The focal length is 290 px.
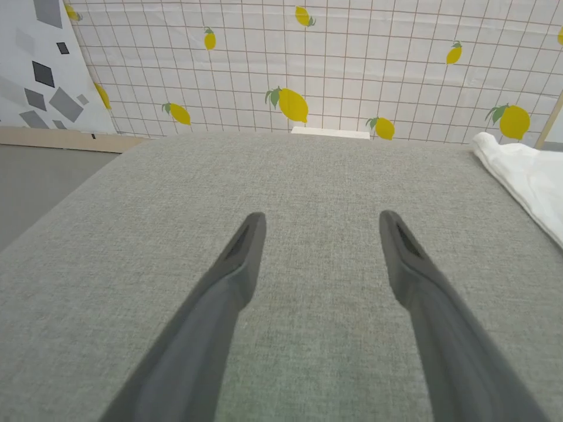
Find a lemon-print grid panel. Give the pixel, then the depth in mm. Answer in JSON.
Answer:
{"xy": [318, 64], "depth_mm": 710}

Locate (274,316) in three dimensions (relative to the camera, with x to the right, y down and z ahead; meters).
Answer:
(-0.003, 0.054, 0.152)

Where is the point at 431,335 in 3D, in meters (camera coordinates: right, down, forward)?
(0.041, 0.034, 0.076)

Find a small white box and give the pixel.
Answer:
(329, 133)

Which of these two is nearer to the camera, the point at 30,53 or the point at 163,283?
the point at 163,283

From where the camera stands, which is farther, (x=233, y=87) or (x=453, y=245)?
(x=233, y=87)

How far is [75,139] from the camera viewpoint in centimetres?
103.8

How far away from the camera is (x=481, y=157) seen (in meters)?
0.255

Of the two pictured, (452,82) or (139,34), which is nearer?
(452,82)

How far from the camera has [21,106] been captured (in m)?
0.984

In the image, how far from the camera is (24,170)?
100.3cm

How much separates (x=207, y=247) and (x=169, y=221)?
4.5 centimetres

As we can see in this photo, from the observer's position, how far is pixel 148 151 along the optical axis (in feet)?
1.067

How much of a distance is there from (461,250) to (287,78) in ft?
2.276

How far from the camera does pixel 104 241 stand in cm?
21.2

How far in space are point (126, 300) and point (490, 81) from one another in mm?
844

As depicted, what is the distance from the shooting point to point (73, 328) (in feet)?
0.526

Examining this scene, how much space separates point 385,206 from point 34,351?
8.76 inches

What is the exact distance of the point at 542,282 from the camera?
0.486ft
